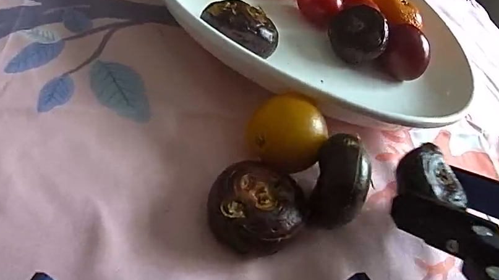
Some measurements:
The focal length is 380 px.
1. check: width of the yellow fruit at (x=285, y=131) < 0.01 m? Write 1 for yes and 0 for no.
0
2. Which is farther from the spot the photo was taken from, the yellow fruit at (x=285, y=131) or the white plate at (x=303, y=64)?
The white plate
